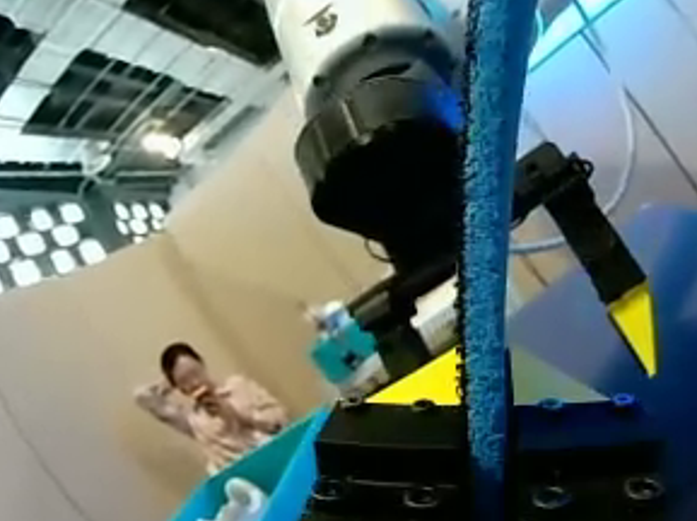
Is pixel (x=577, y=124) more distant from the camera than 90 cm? yep
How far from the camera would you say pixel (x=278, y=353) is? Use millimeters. about 2757 mm
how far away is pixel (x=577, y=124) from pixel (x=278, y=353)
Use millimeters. about 1910 mm
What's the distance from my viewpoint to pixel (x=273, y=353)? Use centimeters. about 276.8 cm
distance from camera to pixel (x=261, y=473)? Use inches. about 31.4 in
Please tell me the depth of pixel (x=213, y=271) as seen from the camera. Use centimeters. about 280.2 cm
